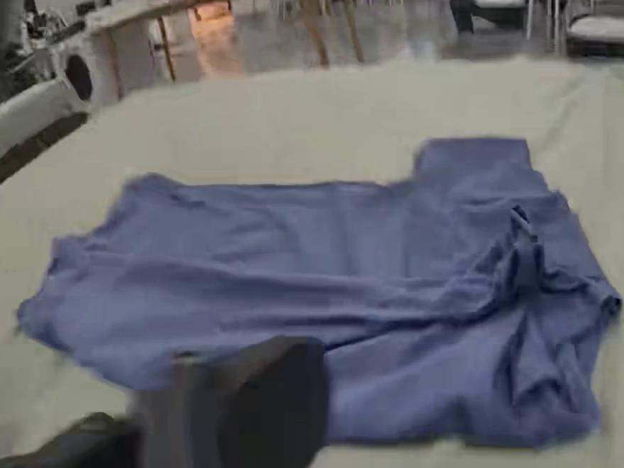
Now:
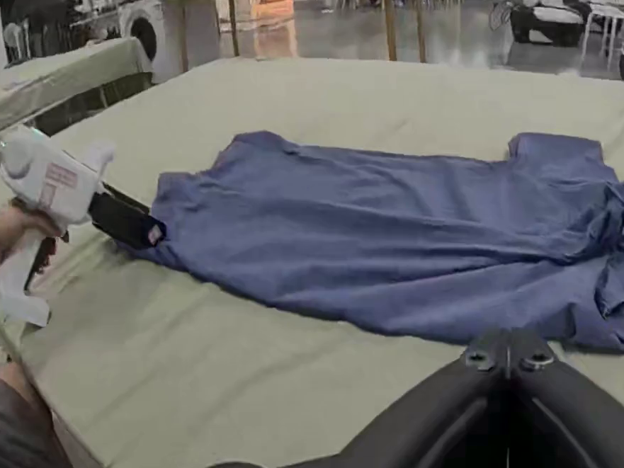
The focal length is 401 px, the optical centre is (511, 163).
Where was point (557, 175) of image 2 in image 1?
[470, 193]
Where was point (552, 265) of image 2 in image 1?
[448, 330]
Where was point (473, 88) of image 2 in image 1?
[381, 92]
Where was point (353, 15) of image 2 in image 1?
[294, 22]
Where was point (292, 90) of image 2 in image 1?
[198, 118]
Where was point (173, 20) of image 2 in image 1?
[103, 53]
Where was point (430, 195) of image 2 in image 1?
[311, 238]
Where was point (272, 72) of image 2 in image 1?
[178, 100]
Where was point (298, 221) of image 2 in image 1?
[168, 288]
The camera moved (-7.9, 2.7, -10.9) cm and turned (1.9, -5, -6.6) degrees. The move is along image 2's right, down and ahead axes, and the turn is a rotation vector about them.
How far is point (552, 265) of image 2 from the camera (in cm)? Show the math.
Same point in image 1: (448, 330)
Lens distortion: too large to triangulate
Depth ≈ 38.8 cm
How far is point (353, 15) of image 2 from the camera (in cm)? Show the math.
Same point in image 1: (294, 22)
Lens distortion: too large to triangulate
Depth ≈ 592.1 cm
